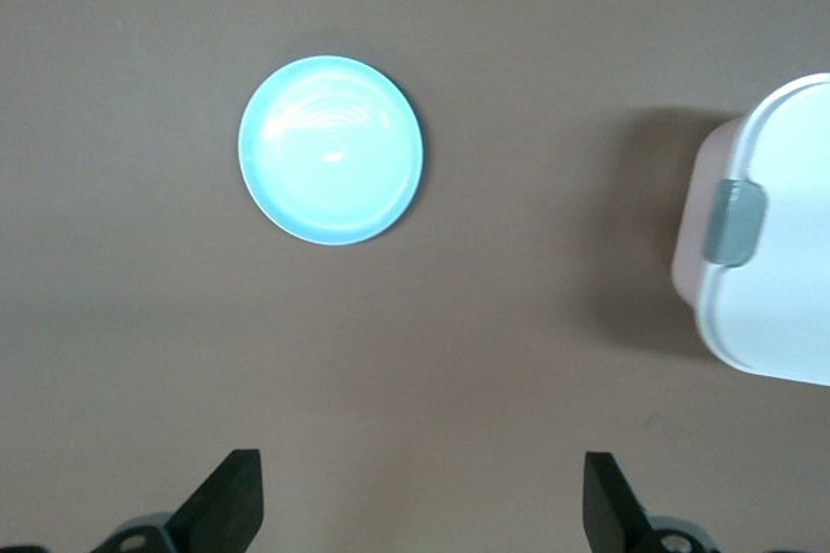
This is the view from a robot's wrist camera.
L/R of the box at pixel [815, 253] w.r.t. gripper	right
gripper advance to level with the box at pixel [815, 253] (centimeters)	26.4
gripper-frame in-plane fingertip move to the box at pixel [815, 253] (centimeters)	28.8 right, 5.6 up
